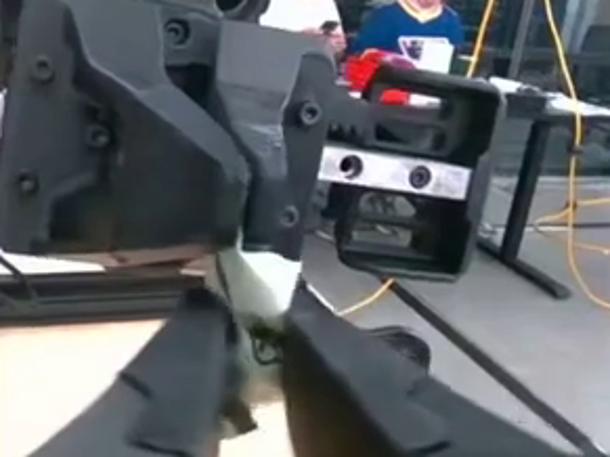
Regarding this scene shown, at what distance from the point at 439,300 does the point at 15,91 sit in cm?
290.0

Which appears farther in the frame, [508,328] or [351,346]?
[508,328]

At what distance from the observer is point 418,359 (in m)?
0.633

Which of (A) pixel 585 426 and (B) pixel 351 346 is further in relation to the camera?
(A) pixel 585 426

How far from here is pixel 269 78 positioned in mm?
146

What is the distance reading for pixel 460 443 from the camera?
0.209 feet

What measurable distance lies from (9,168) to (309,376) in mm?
81

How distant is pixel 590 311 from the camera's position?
3.078 meters

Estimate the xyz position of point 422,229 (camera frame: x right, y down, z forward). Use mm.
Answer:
(31, 0, 196)

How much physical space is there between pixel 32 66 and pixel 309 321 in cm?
7.8

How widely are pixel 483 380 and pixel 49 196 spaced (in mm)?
2394

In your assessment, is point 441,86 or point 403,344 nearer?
point 441,86

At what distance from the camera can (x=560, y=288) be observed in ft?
10.526

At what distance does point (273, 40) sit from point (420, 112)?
2.28 inches

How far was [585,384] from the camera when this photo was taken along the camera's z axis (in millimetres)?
2471

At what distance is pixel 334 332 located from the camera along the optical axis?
0.297 feet

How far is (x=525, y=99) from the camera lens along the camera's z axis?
9.622 ft

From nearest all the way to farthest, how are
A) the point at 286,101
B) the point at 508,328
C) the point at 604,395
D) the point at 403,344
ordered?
the point at 286,101, the point at 403,344, the point at 604,395, the point at 508,328

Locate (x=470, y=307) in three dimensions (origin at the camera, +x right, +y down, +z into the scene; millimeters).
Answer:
(656, 316, 2934)

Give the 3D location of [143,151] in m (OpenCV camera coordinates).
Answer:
(-0.029, -0.014, 0.120)

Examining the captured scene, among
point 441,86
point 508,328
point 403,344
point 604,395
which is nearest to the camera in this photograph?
point 441,86

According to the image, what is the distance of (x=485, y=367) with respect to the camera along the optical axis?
8.113ft

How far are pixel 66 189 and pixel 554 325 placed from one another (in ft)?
9.708
